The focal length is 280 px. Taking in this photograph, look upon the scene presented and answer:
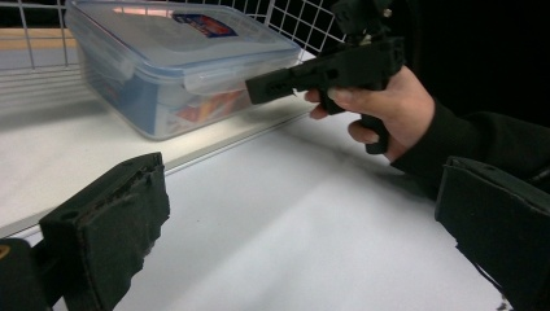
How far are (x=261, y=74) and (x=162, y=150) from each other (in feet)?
0.355

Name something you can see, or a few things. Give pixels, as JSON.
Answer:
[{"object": "clear lidded container", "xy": [175, 64]}]

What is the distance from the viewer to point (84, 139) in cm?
20.7

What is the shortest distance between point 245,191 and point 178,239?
0.071 metres

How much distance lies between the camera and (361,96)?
241 millimetres

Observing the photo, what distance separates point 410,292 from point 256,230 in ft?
0.414

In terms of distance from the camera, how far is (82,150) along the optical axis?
0.198 meters

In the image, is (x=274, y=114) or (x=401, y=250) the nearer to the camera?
(x=401, y=250)

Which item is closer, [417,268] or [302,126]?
[417,268]

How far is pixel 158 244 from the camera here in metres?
0.179

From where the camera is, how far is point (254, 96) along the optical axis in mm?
253

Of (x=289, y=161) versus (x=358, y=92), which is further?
(x=289, y=161)

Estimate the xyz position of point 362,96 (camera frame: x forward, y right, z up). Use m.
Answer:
(0.241, 0.075, 0.051)

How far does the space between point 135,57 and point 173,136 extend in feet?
0.234

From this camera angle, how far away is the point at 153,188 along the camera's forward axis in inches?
3.08

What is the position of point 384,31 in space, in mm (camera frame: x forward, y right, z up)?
(231, 90, 102)

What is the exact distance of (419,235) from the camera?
0.869 ft

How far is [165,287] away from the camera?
161mm
